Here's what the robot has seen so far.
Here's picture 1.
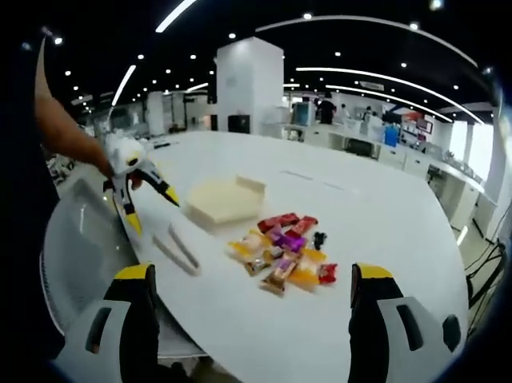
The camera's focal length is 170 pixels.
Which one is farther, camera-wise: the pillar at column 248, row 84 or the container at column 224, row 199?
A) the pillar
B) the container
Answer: A
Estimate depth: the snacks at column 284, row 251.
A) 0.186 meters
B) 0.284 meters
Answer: B
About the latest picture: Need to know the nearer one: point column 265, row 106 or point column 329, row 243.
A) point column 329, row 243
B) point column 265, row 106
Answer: A
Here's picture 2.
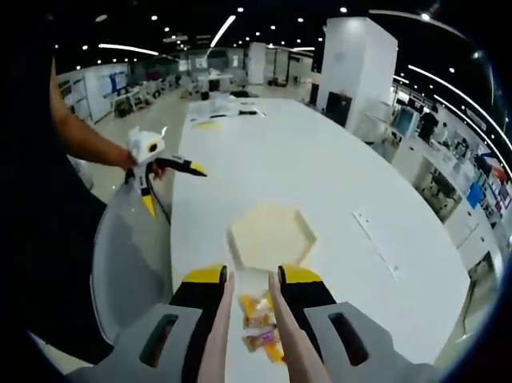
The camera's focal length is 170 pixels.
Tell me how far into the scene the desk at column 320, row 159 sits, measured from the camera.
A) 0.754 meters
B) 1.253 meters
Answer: A
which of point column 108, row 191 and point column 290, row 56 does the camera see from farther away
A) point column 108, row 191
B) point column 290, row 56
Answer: B
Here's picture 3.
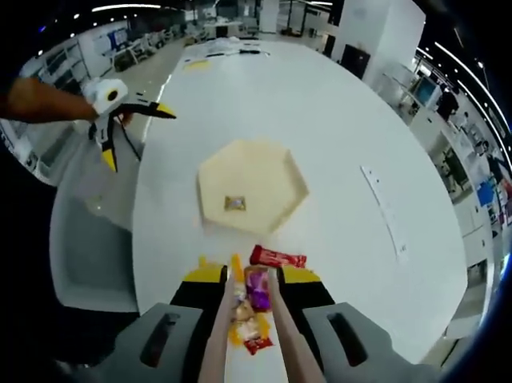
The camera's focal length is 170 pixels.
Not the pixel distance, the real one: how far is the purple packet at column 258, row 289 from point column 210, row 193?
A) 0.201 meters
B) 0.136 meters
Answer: A
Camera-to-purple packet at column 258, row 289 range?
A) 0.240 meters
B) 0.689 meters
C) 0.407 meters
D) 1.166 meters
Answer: A
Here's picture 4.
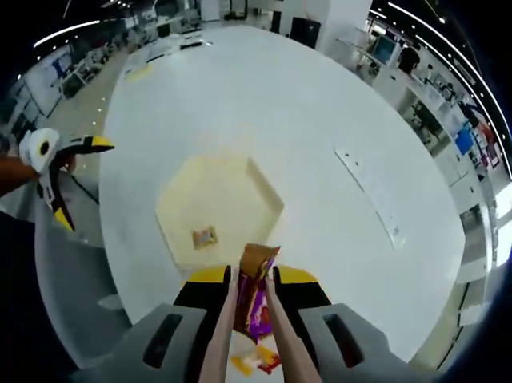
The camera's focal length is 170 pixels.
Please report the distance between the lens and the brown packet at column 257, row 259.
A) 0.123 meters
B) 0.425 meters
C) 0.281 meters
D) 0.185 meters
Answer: A
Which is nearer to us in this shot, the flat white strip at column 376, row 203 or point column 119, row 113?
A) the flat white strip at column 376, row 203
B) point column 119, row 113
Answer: A
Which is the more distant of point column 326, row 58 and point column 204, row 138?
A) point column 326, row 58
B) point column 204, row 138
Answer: A
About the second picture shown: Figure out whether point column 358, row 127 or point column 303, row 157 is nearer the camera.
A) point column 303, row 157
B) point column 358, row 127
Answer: A
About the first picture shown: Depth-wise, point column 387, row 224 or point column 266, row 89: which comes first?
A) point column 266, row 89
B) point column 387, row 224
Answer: B
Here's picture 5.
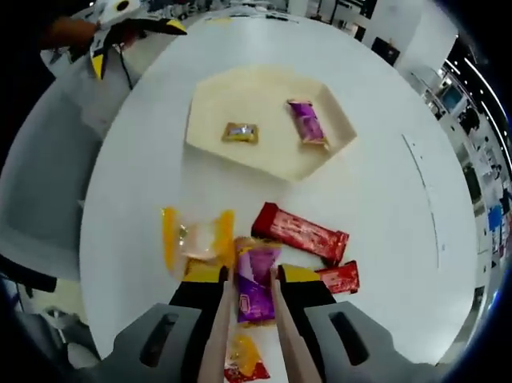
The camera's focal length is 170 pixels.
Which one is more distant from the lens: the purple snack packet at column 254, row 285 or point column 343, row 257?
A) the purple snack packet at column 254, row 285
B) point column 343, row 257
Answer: B
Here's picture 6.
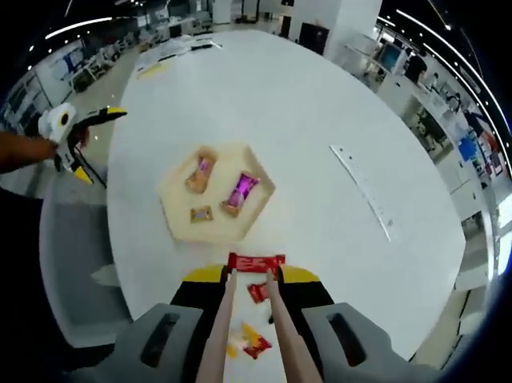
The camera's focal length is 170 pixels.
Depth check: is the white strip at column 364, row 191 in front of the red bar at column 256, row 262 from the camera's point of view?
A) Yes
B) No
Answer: B
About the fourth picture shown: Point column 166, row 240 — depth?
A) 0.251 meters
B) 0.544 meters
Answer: A
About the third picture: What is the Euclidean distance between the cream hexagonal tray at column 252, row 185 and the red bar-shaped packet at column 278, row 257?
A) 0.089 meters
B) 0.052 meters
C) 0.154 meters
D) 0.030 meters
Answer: C
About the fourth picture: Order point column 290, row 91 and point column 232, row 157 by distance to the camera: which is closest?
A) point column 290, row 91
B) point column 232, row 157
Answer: B
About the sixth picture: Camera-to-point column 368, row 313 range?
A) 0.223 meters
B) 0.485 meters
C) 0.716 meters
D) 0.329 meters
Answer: A
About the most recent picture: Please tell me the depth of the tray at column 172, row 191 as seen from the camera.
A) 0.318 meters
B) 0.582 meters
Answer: A
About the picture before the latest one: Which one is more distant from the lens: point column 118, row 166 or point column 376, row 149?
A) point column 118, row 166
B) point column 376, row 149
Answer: B
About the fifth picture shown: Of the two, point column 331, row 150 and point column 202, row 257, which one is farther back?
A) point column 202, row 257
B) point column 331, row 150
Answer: B
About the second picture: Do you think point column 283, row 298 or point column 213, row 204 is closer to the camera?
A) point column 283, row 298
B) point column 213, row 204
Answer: A
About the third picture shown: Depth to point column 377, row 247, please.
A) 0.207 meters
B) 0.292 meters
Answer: B
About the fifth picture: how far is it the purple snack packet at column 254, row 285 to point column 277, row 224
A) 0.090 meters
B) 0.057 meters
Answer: B
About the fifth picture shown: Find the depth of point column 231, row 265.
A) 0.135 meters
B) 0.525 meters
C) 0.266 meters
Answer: A
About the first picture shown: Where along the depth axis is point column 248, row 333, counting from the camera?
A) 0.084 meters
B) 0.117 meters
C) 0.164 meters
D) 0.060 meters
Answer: C
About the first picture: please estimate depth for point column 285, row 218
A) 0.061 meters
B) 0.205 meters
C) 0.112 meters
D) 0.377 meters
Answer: D
